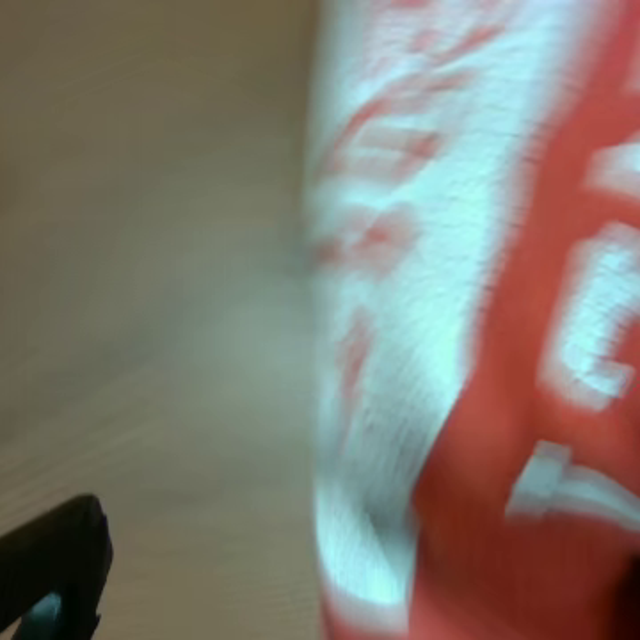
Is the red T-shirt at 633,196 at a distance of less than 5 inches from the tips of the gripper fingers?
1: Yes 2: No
1: Yes
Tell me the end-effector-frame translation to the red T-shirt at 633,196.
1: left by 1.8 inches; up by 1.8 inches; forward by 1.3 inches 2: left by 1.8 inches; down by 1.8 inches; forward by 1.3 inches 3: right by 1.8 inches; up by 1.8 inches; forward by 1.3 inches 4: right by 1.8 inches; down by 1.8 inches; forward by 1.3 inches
3: right by 1.8 inches; up by 1.8 inches; forward by 1.3 inches
